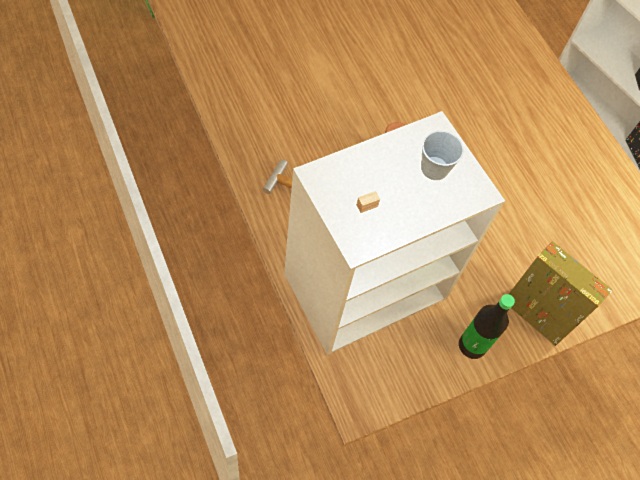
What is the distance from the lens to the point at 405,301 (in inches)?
77.03

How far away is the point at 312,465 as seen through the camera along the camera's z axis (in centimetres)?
244.4

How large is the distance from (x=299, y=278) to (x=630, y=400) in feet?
4.89

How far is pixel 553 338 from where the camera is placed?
192.6 centimetres

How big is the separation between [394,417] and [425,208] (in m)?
0.60

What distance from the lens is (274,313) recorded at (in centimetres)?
268.3

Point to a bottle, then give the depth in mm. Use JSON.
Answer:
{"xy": [486, 328], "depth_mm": 1742}

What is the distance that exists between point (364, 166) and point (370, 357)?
0.58 metres

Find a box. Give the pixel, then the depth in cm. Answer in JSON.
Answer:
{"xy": [557, 293], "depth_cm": 178.6}

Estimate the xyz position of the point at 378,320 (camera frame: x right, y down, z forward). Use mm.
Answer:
(153, 211, 1925)

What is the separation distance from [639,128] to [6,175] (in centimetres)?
241.3

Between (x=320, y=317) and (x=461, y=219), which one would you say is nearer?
(x=461, y=219)

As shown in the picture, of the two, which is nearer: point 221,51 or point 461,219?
point 461,219

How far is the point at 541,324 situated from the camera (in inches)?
75.81

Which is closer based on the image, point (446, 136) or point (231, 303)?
point (446, 136)

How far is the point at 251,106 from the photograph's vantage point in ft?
7.31

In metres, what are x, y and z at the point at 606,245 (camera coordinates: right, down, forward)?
(0.818, 0.016, 2.101)

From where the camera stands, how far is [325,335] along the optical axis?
1818 millimetres

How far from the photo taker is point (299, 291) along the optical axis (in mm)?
1892
